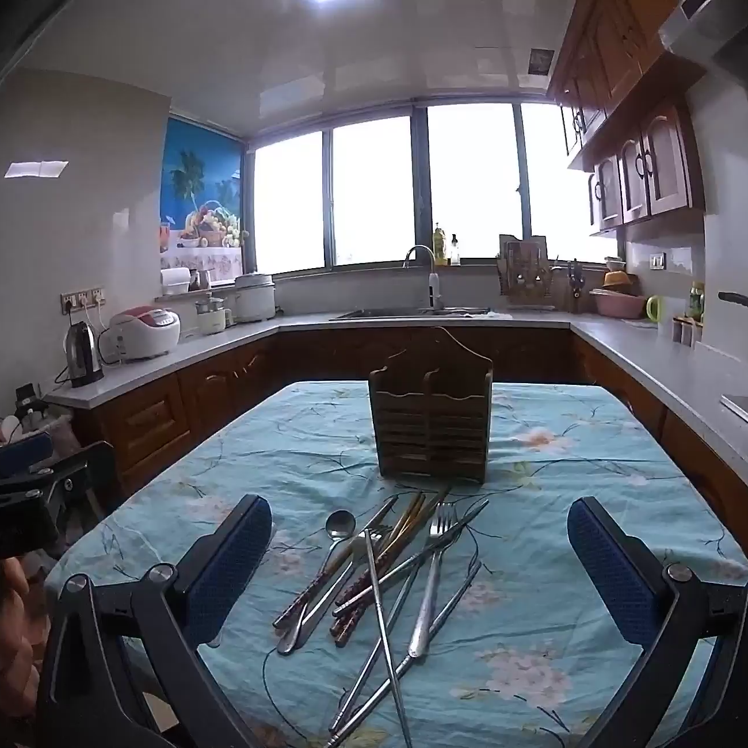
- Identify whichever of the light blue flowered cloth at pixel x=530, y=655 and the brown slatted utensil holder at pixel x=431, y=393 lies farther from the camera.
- the brown slatted utensil holder
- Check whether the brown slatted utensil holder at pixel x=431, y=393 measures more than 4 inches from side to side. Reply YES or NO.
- YES
